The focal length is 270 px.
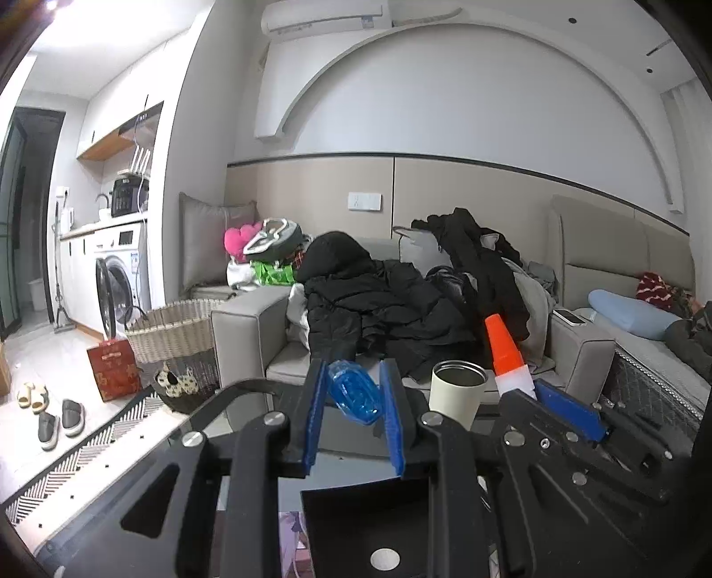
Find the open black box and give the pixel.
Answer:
(356,525)

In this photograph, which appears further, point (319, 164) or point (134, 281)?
point (319, 164)

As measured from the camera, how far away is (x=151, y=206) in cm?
103.5

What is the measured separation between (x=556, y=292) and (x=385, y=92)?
4.792 ft

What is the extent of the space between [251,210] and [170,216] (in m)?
0.50

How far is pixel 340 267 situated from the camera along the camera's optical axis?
1.10m

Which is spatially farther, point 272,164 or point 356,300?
point 272,164

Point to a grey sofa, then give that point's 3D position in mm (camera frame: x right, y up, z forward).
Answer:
[249, 334], at (-310, -114, 769)

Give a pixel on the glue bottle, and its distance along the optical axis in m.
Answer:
[505,356], 0.136 m

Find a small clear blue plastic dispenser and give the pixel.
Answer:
[356,394]

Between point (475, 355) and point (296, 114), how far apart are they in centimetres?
161.0

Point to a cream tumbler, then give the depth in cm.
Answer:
(459, 391), 33.3 cm

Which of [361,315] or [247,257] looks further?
[247,257]

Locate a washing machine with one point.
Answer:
(118, 280)

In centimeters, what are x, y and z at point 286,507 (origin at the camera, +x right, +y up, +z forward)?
(-8.3, -26.0, 25.5)

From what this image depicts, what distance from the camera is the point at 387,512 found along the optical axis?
24.2 centimetres

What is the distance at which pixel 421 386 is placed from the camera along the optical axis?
0.74m

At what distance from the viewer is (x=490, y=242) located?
3.697 ft

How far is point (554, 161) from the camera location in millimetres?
1156

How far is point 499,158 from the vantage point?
1.23 m

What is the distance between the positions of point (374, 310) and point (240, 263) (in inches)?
28.10

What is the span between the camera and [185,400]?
3.034 feet

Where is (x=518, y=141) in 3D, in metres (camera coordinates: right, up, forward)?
(0.950, 0.897, 1.186)
